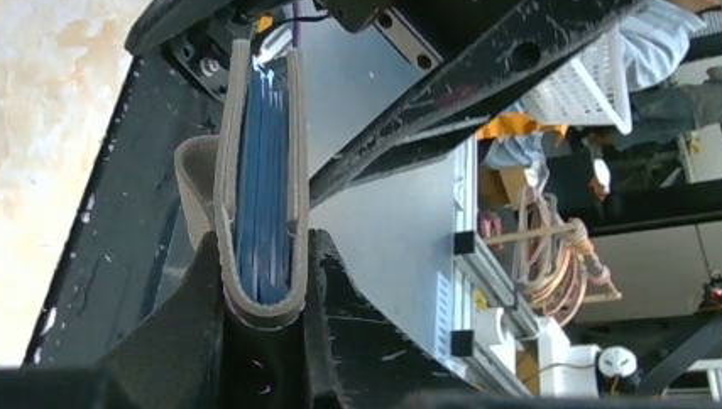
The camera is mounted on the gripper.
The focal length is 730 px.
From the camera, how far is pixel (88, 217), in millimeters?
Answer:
Around 377 mm
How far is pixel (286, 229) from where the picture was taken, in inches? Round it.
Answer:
Around 4 in
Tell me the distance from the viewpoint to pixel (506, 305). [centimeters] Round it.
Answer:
Around 99 cm
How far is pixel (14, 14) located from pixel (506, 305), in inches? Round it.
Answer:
Around 30 in
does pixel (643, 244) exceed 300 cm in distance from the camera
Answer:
Yes
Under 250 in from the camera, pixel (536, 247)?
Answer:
Yes
